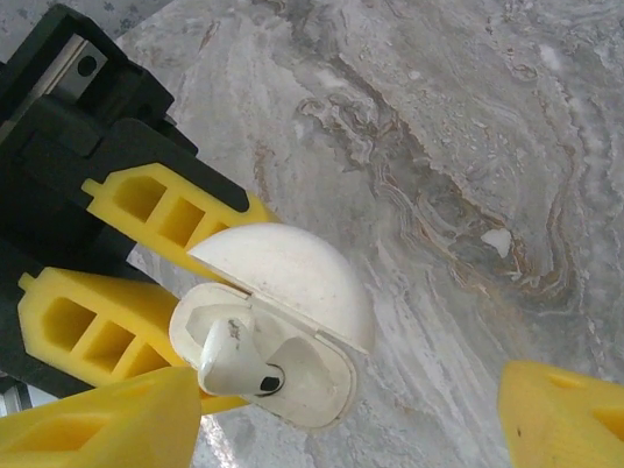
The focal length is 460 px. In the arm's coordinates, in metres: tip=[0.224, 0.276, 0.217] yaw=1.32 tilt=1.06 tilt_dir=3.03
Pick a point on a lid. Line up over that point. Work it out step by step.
Lid: at (281, 264)
Going straight down, the gripper lands at: (354, 390)
Gap right in the picture ≈ -0.011 m
Gap up in the picture ≈ 0.021 m
Picture right, in the arm's axes = (cos(yaw), sin(yaw)) = (cos(1.32), sin(1.32)) = (0.248, 0.969)
Picture up, in the arm's axes = (-sin(yaw), cos(yaw)) = (-0.969, 0.248)
Move = gap right * picture right + gap up * picture up = -0.011 * (0.248, 0.969) + 0.021 * (-0.969, 0.248) = (-0.023, -0.005) m
New position = tip + move = (0.224, 0.276) + (-0.023, -0.005) = (0.201, 0.271) m
Distance to move = sqrt((-0.023)^2 + (-0.005)^2) = 0.024 m
Lined up already (within 0.02 m)? 0.024 >= 0.02, so no
